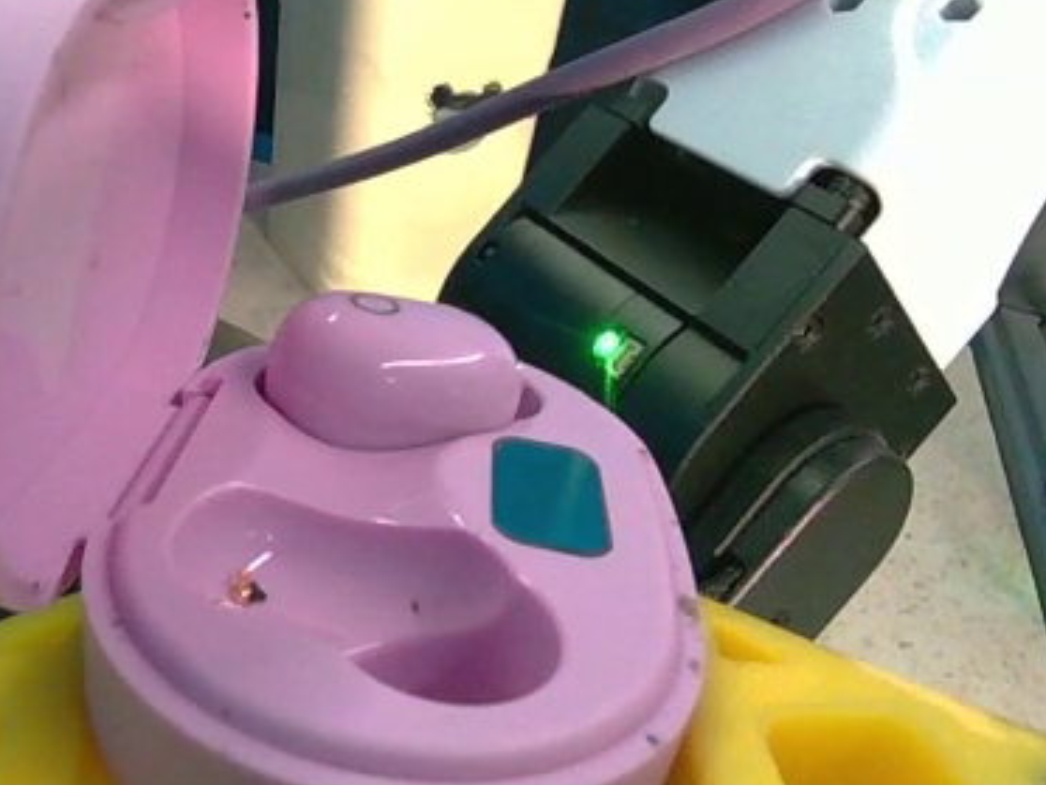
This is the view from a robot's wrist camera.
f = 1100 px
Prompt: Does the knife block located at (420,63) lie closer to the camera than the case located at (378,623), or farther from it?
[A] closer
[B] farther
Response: [B]

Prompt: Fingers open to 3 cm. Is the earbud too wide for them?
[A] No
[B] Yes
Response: [A]

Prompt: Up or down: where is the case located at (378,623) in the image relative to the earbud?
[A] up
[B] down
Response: [B]

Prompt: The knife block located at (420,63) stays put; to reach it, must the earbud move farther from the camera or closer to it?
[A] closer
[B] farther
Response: [B]

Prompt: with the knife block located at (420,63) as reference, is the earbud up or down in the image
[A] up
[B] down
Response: [B]

